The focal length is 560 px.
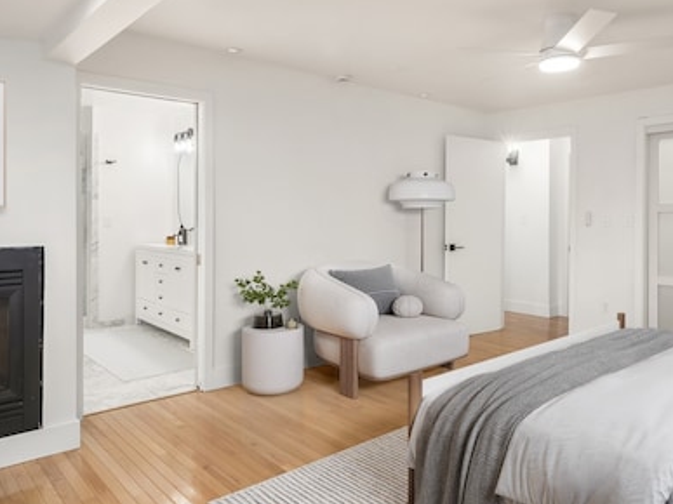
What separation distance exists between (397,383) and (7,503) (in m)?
2.59

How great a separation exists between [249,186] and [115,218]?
2.78 m

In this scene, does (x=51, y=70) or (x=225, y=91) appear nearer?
(x=51, y=70)

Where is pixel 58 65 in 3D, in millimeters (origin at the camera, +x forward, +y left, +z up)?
(3017, 1397, 935)

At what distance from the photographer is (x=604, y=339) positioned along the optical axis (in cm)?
298

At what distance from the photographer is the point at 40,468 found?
2812 mm

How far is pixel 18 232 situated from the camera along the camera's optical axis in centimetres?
291

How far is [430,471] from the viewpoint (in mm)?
2059

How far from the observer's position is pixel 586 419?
1.76m

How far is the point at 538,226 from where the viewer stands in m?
7.37

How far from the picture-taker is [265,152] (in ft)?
14.4

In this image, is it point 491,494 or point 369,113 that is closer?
point 491,494

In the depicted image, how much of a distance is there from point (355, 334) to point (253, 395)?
865mm

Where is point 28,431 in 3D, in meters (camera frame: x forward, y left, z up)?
(2.88, 1.55, -0.91)

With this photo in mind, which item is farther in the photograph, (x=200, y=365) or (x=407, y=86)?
(x=407, y=86)

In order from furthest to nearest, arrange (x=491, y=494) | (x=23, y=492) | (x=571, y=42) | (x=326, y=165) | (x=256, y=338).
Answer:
1. (x=326, y=165)
2. (x=256, y=338)
3. (x=571, y=42)
4. (x=23, y=492)
5. (x=491, y=494)

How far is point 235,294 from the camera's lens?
4.22 meters

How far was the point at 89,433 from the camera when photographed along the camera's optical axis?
3282 millimetres

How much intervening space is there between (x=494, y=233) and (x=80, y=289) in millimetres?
4259

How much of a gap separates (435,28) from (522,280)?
474 cm

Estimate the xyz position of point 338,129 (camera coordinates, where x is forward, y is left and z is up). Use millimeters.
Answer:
(4876, -27, 1032)

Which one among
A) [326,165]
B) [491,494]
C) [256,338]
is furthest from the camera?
[326,165]

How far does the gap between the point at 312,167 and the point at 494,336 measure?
2726 millimetres
